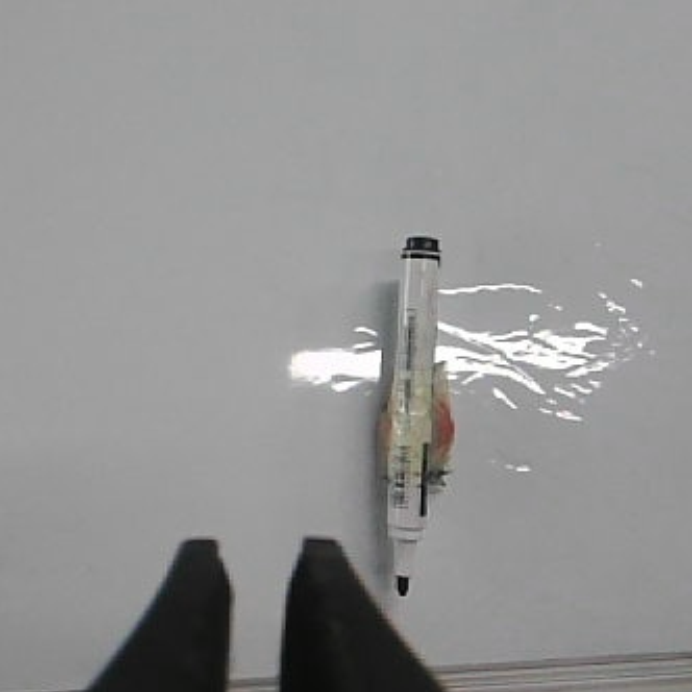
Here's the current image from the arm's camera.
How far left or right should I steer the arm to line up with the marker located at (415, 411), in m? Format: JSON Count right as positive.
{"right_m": 0.063}
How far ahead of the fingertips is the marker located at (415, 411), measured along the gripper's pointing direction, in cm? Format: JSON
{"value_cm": 25.4}
